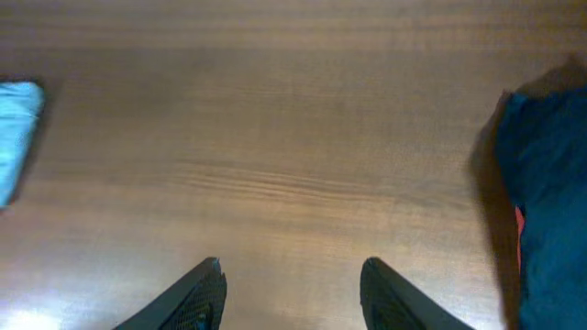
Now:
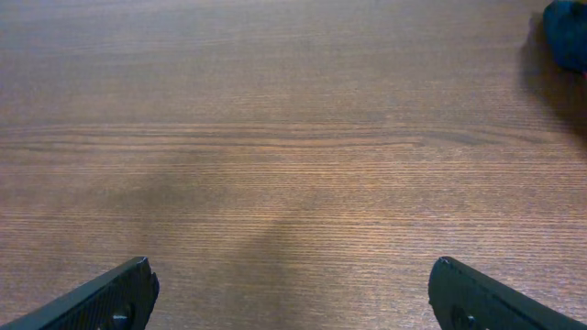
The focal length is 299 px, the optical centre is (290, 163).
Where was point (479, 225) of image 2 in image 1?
[413, 254]
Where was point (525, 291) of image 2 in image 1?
[423, 286]
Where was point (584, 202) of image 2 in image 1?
[467, 246]
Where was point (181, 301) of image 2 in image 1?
[275, 276]
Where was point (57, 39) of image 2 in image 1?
[154, 75]
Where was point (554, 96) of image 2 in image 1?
[484, 175]
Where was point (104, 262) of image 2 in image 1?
[236, 255]
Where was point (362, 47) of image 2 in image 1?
[377, 114]
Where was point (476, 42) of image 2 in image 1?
[455, 118]
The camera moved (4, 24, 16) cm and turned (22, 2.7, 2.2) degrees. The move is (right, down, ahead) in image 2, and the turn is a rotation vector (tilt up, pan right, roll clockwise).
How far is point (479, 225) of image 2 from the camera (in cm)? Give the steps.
In image 1: (413, 254)
Lens distortion: small
Without the rotation = (413, 254) rotated by (-22, -2.7, -2.2) degrees = (428, 394)
Parallax in y = 394 - 225 = 169 px
Pixels from centre = 394 - 163 = 231 px
Depth = (focal length * move down - pixels from centre * move ahead) / parallax = (299 * 24 - 231 * 16) / 169 = (7176 - 3696) / 169 = 3480 / 169 = 20.6 cm
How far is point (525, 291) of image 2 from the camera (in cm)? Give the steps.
In image 1: (423, 286)
Lens distortion: small
Without the rotation = (423, 286) rotated by (-22, -2.7, -2.2) degrees = (449, 442)
Parallax in y = 442 - 291 = 151 px
Pixels from centre = 442 - 163 = 279 px
Depth = (focal length * move down - pixels from centre * move ahead) / parallax = (299 * 24 - 279 * 16) / 151 = (7176 - 4464) / 151 = 2712 / 151 = 18.0 cm
